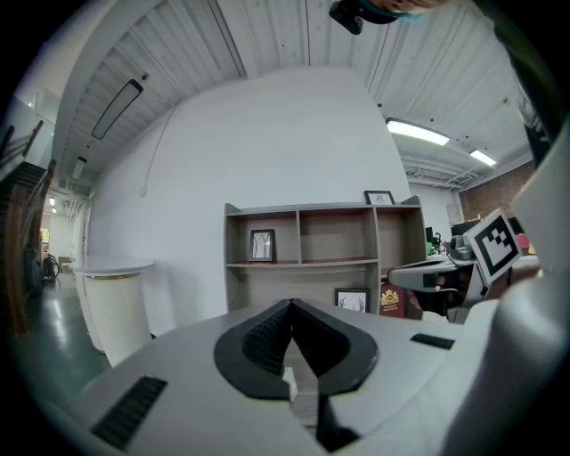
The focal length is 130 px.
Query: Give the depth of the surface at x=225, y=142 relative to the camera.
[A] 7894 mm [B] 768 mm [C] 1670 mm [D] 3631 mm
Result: [B] 768 mm
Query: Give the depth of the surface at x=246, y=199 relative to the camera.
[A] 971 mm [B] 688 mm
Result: [B] 688 mm
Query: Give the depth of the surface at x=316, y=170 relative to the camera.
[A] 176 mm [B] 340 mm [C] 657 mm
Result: [C] 657 mm
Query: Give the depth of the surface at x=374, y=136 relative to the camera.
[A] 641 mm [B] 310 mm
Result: [A] 641 mm
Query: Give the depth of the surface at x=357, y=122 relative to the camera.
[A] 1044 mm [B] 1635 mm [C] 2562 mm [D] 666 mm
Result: [D] 666 mm
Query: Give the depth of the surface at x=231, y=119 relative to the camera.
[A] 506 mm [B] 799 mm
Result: [B] 799 mm
